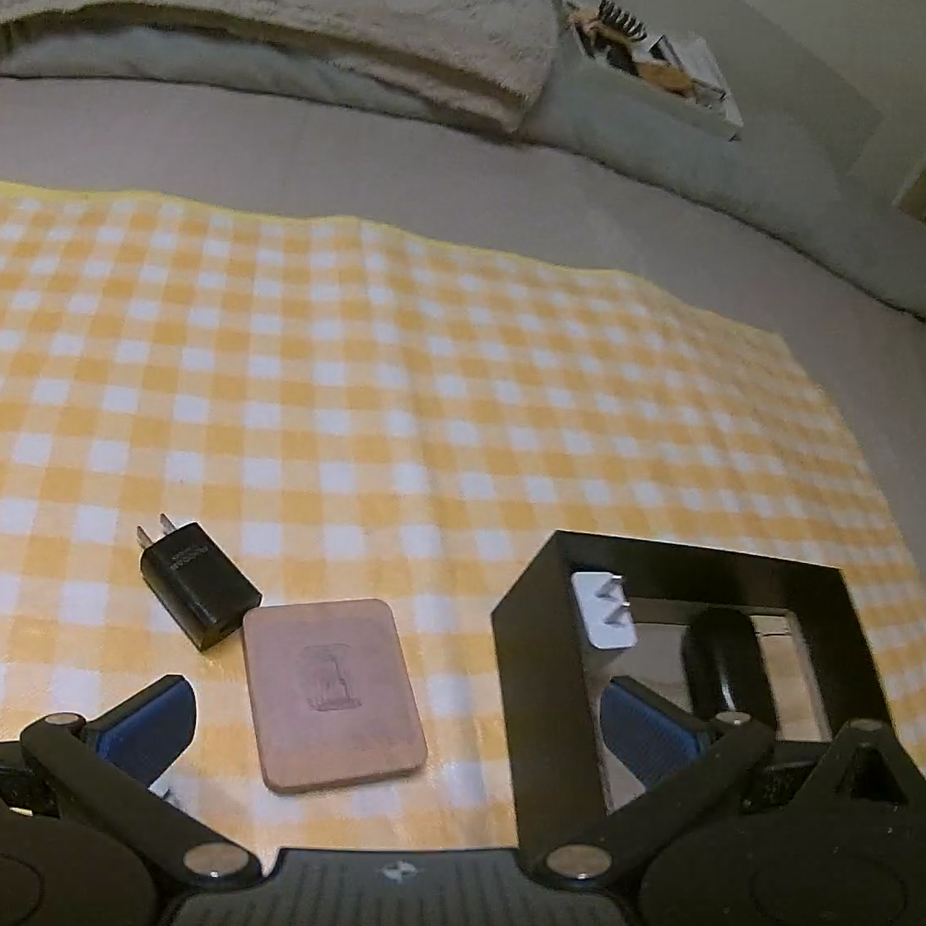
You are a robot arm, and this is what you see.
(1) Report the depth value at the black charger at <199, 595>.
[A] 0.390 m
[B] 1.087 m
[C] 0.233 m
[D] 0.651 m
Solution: [C]
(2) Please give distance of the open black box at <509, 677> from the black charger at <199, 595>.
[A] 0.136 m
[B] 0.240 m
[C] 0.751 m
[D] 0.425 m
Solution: [A]
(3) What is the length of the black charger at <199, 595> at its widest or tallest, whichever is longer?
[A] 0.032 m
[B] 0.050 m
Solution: [B]
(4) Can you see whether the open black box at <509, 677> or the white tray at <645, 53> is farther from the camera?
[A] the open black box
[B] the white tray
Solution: [B]
